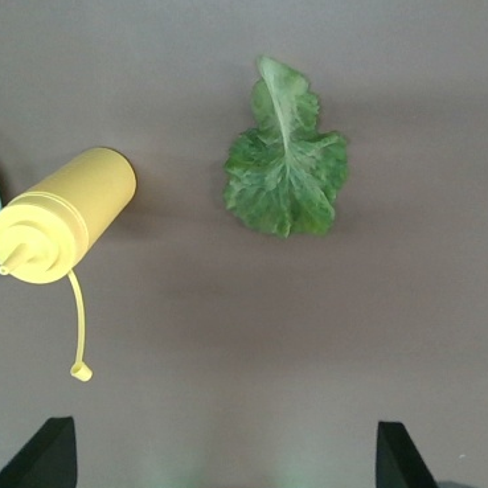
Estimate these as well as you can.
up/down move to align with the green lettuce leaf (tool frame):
9.3 cm up
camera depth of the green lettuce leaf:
47.8 cm
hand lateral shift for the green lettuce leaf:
3.4 cm right
